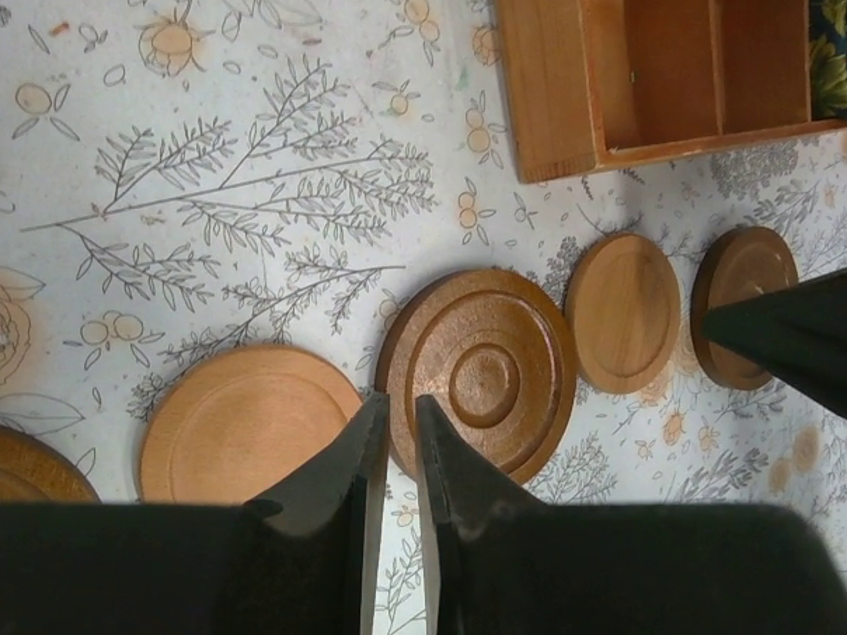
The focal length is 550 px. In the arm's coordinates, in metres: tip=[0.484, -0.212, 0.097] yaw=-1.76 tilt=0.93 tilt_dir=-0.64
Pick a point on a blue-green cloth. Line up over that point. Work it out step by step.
Blue-green cloth: at (828, 21)
Going straight down, the gripper lands at: (304, 370)
Error right in the picture ≈ 0.267 m
Error up in the picture ≈ 0.174 m
Picture right, in the arm's axes = (cos(yaw), sin(yaw)) = (cos(-1.76), sin(-1.76)) = (-0.188, -0.982)
Picture up, in the arm's axes = (-sin(yaw), cos(yaw)) = (0.982, -0.188)
Move = error right × picture right + error up × picture up = 0.267 × (-0.188, -0.982) + 0.174 × (0.982, -0.188) = (0.121, -0.295) m
New position = tip + move = (0.484, -0.212) + (0.121, -0.295) = (0.605, -0.507) m
Length of the move = √(0.121² + (-0.295)²) = 0.319 m
Already lined up (within 0.02 m)? 0.319 ≥ 0.02, so no
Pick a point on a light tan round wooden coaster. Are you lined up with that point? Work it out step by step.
Light tan round wooden coaster: at (258, 410)
Going straight down, the gripper lands at: (304, 370)
Error right in the picture ≈ -0.018 m
Error up in the picture ≈ -0.014 m
Picture right, in the arm's axes = (cos(yaw), sin(yaw)) = (cos(-1.76), sin(-1.76)) = (-0.188, -0.982)
Picture up, in the arm's axes = (-sin(yaw), cos(yaw)) = (0.982, -0.188)
Move = error right × picture right + error up × picture up = -0.018 × (-0.188, -0.982) + (-0.014) × (0.982, -0.188) = (-0.010, 0.020) m
New position = tip + move = (0.484, -0.212) + (-0.010, 0.020) = (0.474, -0.192) m
Length of the move = √((-0.010)² + 0.020²) = 0.022 m
Lined up (within 0.02 m)? 0.022 ≥ 0.02, so no
